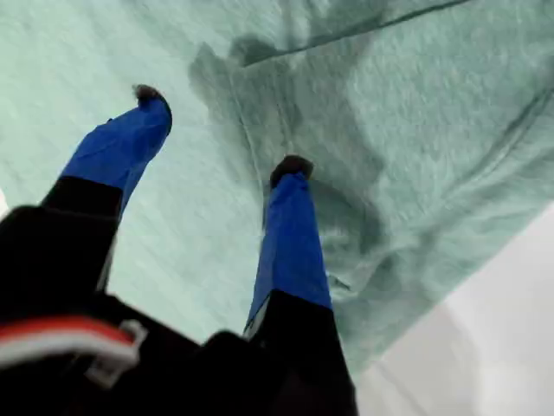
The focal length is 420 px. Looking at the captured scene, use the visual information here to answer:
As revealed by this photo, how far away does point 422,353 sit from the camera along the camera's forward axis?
216 mm

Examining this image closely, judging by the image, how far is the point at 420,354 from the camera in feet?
0.710

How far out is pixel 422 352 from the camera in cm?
21.6
